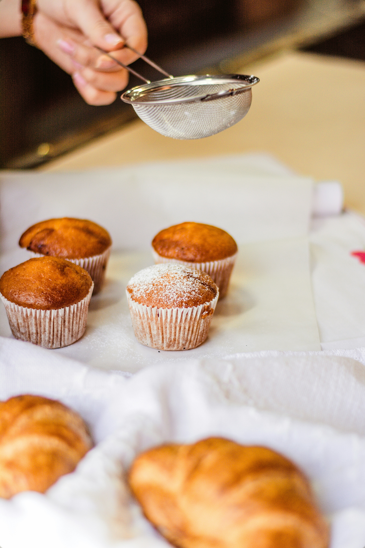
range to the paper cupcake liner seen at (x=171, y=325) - 55 centimeters
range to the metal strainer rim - 58 centimeters
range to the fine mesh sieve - 55 centimeters
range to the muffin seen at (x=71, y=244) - 60 centimeters
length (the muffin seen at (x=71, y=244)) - 6 centimeters
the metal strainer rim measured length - 10 centimeters
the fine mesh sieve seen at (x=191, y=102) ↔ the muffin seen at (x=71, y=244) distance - 14 centimeters
